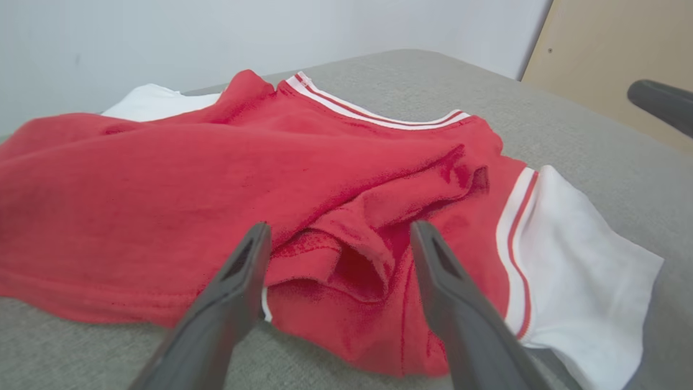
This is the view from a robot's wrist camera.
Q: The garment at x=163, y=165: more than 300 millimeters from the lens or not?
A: no
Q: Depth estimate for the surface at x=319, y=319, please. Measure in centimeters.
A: ~13.2 centimeters
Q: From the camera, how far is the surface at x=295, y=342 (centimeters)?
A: ~13.6 centimeters
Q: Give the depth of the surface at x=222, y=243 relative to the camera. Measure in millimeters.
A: ~137 millimeters
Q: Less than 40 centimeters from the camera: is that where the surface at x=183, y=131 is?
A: yes
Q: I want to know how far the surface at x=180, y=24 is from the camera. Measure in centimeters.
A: ~46.1 centimeters
